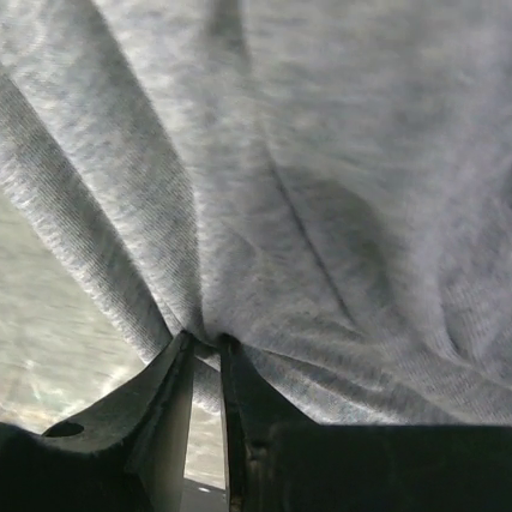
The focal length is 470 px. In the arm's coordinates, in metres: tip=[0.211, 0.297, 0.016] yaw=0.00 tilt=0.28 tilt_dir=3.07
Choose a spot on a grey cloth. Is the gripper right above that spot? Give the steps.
Grey cloth: at (348, 185)
Spot straight below the gripper: (206, 344)
Gap right in the image ≈ 0.032 m
Gap up in the image ≈ 0.062 m
Image right, in the arm's axes = (cos(yaw), sin(yaw)) = (cos(0.00), sin(0.00)) = (1.000, 0.000)
Image up, in the arm's axes = (-sin(yaw), cos(yaw)) = (0.000, 1.000)
Move = gap right · image right + gap up · image up = 0.032 · (1.000, 0.000) + 0.062 · (0.000, 1.000) = (0.032, 0.062) m
Target = tip + move = (0.211, 0.297) + (0.032, 0.062) = (0.243, 0.359) m
Distance to move = √(0.032² + 0.062²) = 0.070 m
Lined up (within 0.02 m)? 0.070 ≥ 0.02, so no
